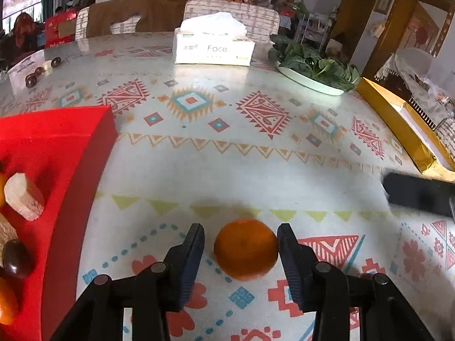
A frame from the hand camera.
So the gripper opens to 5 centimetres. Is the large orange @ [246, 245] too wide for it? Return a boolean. False
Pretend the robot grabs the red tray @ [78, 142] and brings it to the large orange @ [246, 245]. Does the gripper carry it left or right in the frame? Right.
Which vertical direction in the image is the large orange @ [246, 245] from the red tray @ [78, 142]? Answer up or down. Down.
